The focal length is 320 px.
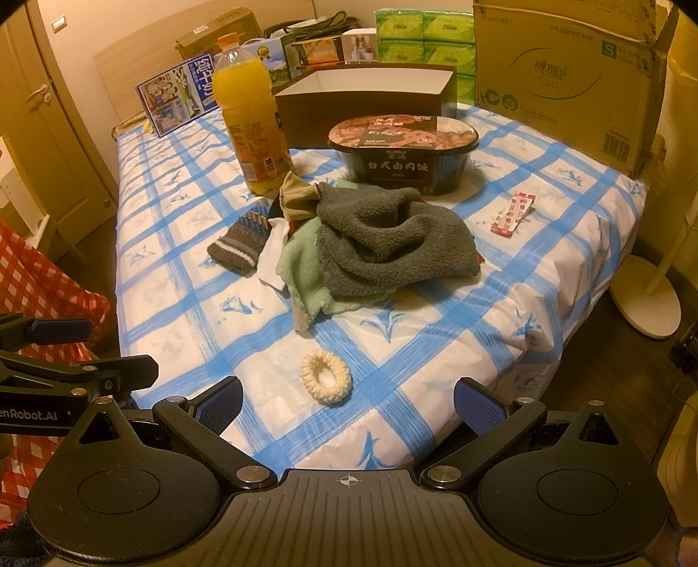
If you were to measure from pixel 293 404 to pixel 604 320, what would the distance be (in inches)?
39.27

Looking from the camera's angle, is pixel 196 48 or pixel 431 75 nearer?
pixel 431 75

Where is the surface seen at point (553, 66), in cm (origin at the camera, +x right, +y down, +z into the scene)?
(39.3, -44.6, 40.5)

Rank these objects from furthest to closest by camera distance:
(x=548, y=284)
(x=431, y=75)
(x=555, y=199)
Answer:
(x=431, y=75) > (x=555, y=199) > (x=548, y=284)

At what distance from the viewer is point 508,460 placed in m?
0.06

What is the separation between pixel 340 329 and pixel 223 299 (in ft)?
0.51

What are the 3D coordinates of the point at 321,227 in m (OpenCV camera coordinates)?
(-0.028, -0.079, 0.348)

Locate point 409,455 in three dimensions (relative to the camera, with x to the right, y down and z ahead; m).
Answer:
(0.054, 0.134, 0.257)

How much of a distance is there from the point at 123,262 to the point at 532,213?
64.8 centimetres

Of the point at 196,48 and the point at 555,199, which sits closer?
the point at 555,199

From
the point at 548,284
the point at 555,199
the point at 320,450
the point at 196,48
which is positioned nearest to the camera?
the point at 320,450

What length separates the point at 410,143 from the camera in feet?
1.24

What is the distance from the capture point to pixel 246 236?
1.317 feet

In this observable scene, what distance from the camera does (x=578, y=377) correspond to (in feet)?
2.34

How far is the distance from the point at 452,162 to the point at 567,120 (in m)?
0.35

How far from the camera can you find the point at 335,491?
0.05 meters

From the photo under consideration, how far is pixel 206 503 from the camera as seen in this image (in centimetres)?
4.5

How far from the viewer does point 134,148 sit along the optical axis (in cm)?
91.6

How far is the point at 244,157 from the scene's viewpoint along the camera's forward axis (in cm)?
46.2

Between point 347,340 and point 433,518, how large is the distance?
0.27 m

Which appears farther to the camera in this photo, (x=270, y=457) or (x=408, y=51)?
(x=408, y=51)

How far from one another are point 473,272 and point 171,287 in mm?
382

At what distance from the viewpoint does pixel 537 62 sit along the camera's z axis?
0.43 meters
